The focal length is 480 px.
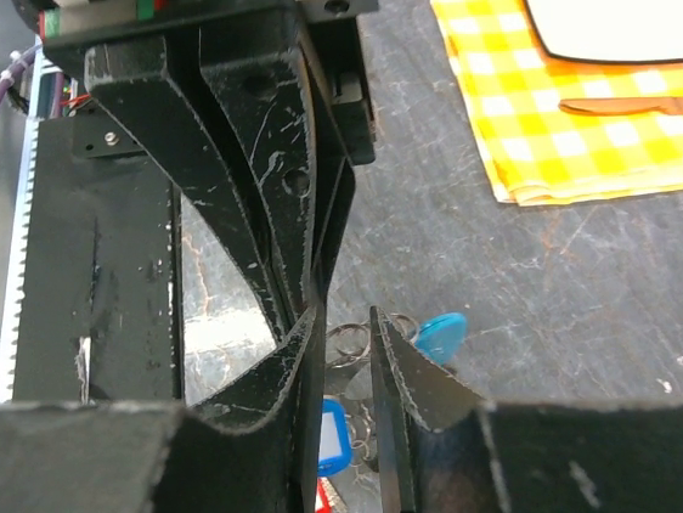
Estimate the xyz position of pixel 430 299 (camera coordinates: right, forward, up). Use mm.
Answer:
(69, 368, -33)

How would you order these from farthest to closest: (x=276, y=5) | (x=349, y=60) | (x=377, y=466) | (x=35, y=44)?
(x=35, y=44) → (x=377, y=466) → (x=349, y=60) → (x=276, y=5)

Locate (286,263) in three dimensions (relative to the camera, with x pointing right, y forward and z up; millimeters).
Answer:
(-17, 152, -2)

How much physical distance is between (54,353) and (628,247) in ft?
1.497

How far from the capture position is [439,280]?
1.227 ft

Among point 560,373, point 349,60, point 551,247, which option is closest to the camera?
point 349,60

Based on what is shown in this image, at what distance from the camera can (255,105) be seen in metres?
0.112

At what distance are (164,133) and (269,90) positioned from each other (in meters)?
0.031

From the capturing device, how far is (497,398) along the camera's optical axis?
0.340 meters

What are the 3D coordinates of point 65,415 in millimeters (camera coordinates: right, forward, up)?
(-20, 35, -12)

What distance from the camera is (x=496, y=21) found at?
469mm

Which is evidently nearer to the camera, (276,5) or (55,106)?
(276,5)

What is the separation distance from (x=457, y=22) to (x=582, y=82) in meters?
0.135

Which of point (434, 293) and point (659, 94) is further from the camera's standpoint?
point (659, 94)

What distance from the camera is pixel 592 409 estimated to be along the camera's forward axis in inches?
1.35

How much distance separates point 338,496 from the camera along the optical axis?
31.8 centimetres

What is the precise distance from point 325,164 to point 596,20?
441 millimetres

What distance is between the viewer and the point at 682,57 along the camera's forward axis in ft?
1.431

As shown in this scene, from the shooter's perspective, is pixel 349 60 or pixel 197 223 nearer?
pixel 349 60

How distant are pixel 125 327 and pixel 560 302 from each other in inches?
13.17

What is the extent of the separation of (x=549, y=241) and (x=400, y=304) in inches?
5.38

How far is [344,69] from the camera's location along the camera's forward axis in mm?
150

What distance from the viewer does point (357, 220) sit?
0.394 m
